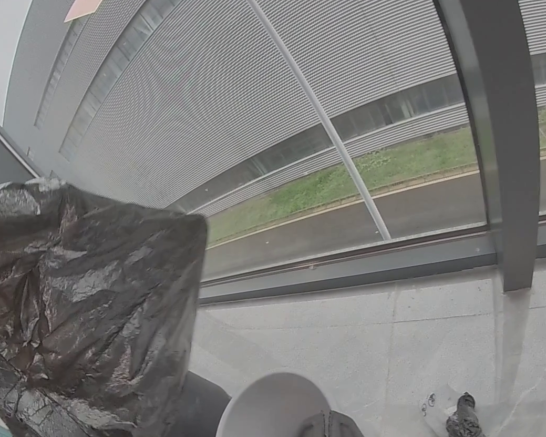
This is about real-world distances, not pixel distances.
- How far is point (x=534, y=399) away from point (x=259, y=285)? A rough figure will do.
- about 84 cm
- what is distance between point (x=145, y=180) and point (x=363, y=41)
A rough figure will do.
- about 72 cm
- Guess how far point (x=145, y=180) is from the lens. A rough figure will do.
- about 86 cm
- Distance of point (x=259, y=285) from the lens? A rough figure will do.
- about 94 cm
